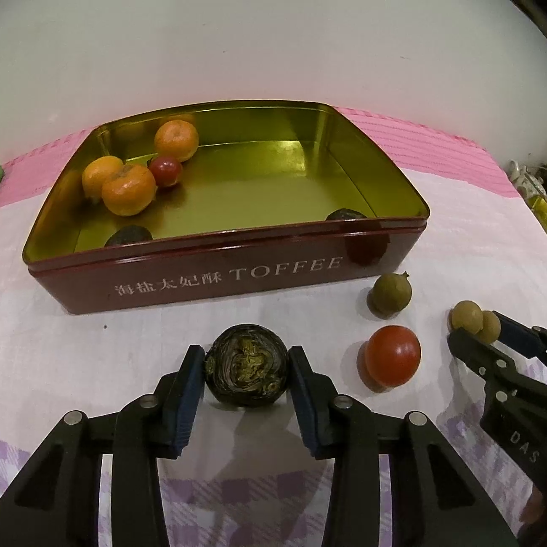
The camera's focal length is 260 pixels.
Operator: To help a person at the camera spot the dark fruit at x=246, y=361, should I tell them it's left or right of the larger orange at x=129, y=190? Return JSON.
Robot: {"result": "right"}
Operator: If the camera photo were rotated 180 degrees, which side of the dark fruit at x=246, y=361 would the larger orange at x=129, y=190 appear on: left or right? Return JSON.
Robot: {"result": "right"}
Operator: If the camera's near clipping plane were pushed steadily outward, which of the small red fruit at x=167, y=169 or the dark fruit at x=246, y=361 would get clipped first? Return JSON.
Robot: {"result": "the dark fruit"}
Operator: Which of the dark fruit at x=246, y=361 or the larger orange at x=129, y=190 has the larger y coordinate if y increases downward in the image? Return JSON.
Robot: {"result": "the dark fruit"}
Operator: If a pan meant to centre the small red fruit at x=167, y=169 went the wrong way, which edge of the view would the small red fruit at x=167, y=169 drift toward, right or left? Return JSON.
Robot: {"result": "left"}
